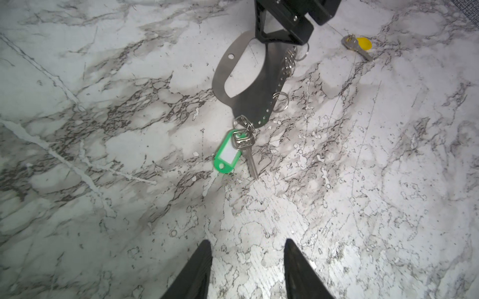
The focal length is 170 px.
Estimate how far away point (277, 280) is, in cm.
6.6
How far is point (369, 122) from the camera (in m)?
0.225
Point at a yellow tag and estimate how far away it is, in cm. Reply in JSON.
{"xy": [365, 42], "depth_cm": 26.6}
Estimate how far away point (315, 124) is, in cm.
20.8
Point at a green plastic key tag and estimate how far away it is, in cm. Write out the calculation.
Location: (228, 155)
Opposite edges: (220, 146), (240, 156)
Span in pixels = √((240 − 220)² + (156 − 146)²) = 22 px
Physical span ≈ 2.3 cm
Distance = focal length × physical span ÷ span in pixels = 170 × 2.3 ÷ 22 = 17.8 cm
